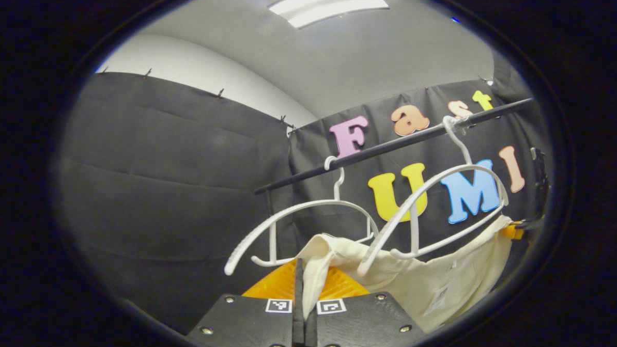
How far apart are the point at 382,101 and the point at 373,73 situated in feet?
5.686

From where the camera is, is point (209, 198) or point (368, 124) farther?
point (368, 124)

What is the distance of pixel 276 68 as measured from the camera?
2220mm

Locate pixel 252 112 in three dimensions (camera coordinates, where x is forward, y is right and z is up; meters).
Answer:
(1.260, -0.473, 0.588)

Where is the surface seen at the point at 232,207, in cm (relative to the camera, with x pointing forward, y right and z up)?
(77.5, -39.2, -20.3)

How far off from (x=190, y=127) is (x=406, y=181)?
4.160 feet

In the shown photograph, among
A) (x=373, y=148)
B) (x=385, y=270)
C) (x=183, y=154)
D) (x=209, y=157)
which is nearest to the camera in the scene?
(x=385, y=270)

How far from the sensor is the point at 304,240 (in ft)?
2.990

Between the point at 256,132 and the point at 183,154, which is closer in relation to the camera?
the point at 183,154

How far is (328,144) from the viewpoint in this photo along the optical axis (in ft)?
3.886

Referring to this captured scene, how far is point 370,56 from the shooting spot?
176.1 centimetres

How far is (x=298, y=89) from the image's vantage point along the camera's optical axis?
2712 millimetres

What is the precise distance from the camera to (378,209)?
0.807 m

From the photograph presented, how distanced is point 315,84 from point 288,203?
252.7cm

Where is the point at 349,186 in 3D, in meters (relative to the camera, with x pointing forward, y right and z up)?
(0.965, 0.243, -0.086)

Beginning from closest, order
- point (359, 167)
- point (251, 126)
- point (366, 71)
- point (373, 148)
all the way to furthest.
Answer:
point (373, 148), point (359, 167), point (251, 126), point (366, 71)

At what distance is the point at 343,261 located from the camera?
124mm

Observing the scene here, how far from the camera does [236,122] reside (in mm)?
1070

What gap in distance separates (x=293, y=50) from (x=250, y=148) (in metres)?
2.094

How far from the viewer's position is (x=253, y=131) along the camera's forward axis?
116.5cm

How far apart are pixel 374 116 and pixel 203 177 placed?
115.3 cm

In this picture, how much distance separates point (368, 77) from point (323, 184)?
7.971 feet

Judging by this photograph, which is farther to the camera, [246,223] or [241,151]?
[241,151]
